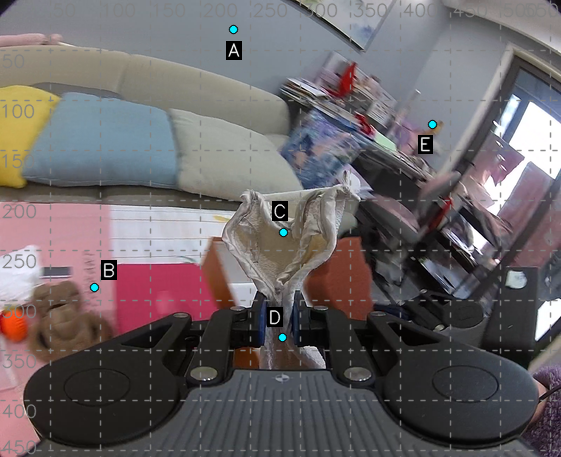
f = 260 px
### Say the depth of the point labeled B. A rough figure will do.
Roughly 0.33m.

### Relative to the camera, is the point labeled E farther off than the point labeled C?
yes

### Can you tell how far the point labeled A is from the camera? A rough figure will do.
It's 1.07m away.

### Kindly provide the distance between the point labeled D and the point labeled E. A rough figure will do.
That's roughly 2.36m.

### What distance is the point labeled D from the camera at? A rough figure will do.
It's about 0.12m away.

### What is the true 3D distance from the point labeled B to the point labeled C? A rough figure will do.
I get 0.36m.

